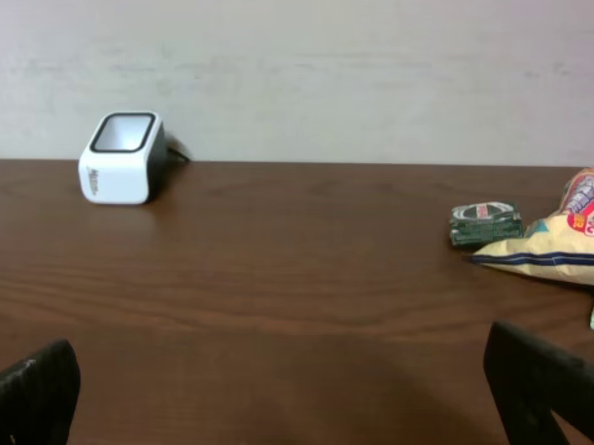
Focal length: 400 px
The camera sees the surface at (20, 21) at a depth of 524 mm.
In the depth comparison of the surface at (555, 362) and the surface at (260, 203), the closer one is the surface at (555, 362).
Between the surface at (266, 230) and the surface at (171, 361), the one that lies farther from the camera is the surface at (266, 230).
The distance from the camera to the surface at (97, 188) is 481 mm.
